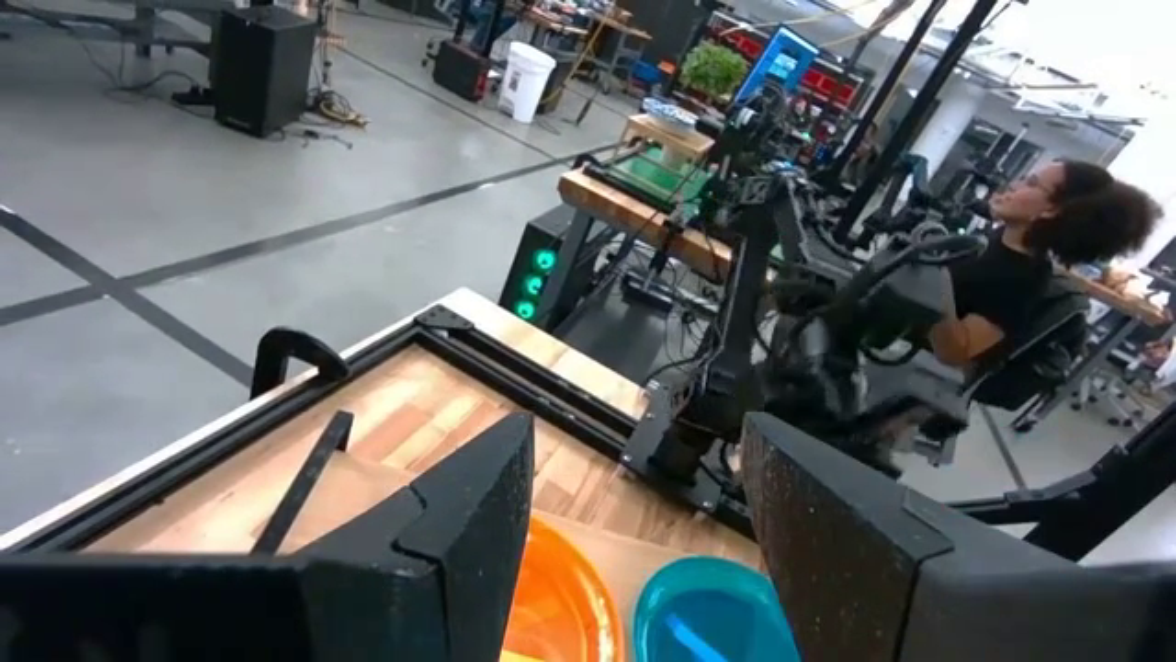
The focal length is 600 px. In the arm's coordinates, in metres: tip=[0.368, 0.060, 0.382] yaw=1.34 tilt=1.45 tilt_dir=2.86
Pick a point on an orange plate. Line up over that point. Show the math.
Orange plate: at (565, 627)
Going straight down, the gripper lands: below the image
Gap right in the image ≈ 0.063 m
Gap up in the image ≈ 0.140 m
Image right, in the arm's axes = (cos(yaw), sin(yaw)) = (cos(1.34), sin(1.34)) = (0.229, 0.973)
Image up, in the arm's axes = (-sin(yaw), cos(yaw)) = (-0.973, 0.229)
Move = gap right × image right + gap up × image up = 0.063 × (0.229, 0.973) + 0.140 × (-0.973, 0.229) = (-0.122, 0.093) m
Target = tip + move = (0.368, 0.060) + (-0.122, 0.093) = (0.246, 0.153) m
Length of the move = √((-0.122)² + 0.093²) = 0.153 m
Lined up to begin with (within 0.02 m)? 0.153 ≥ 0.02, so no
